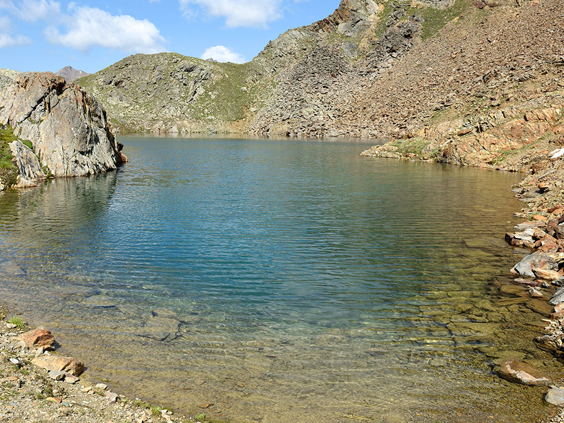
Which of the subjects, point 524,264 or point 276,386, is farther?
point 524,264

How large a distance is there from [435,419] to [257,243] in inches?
656

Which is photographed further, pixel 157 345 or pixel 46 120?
pixel 46 120

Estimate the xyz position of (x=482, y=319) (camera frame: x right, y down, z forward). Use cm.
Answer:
(784, 424, 1716)

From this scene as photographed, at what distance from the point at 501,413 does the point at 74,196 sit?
40403mm

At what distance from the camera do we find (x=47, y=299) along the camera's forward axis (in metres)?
17.9

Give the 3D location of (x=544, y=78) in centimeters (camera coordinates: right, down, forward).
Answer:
(4835, -2455, 8176)

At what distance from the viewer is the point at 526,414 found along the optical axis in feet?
38.2

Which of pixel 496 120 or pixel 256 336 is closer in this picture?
pixel 256 336

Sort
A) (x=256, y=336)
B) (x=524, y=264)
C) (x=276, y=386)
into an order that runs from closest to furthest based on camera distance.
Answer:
1. (x=276, y=386)
2. (x=256, y=336)
3. (x=524, y=264)

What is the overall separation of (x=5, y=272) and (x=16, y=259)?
7.20ft

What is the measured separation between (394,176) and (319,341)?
153 ft

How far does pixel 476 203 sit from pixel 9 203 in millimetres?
41806

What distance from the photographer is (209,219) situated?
32.9 meters

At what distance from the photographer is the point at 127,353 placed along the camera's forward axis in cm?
1393

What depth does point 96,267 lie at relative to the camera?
22.0 meters

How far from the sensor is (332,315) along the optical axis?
17160 millimetres

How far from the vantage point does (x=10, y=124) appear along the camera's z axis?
52.3 m

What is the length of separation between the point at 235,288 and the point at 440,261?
1165 centimetres

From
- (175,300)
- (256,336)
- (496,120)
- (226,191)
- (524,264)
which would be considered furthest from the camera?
(496,120)

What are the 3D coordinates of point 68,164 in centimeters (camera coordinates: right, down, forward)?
(-2705, -598, 5345)

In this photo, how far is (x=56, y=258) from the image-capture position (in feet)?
75.8

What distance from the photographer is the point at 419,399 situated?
12.2 meters
